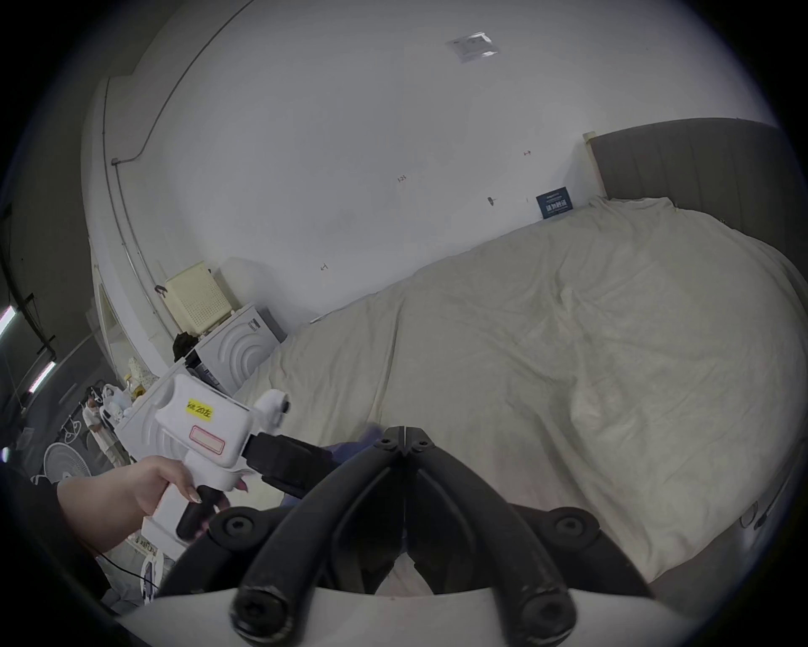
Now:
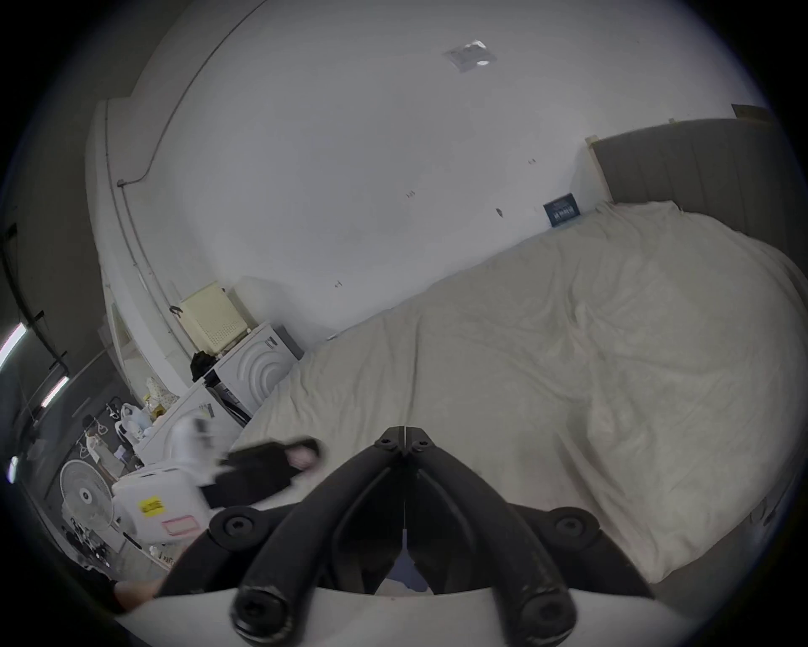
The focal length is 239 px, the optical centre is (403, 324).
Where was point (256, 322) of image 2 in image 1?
[240, 304]
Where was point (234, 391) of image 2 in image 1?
[214, 372]
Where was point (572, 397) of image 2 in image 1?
[555, 378]
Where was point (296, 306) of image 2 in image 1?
[281, 288]
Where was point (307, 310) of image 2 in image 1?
[292, 292]
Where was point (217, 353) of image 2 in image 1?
[200, 334]
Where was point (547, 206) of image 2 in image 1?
[539, 198]
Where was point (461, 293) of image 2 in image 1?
[446, 278]
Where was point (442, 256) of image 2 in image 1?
[430, 243]
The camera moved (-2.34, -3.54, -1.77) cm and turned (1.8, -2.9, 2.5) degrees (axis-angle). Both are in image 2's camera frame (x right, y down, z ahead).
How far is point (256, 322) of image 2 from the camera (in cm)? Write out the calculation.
Same point in image 1: (240, 304)
Lens distortion: too large to triangulate
Depth by eye ≈ 173.0 cm
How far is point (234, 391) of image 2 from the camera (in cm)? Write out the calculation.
Same point in image 1: (214, 372)
Lens distortion: too large to triangulate
Depth by eye ≈ 109.0 cm
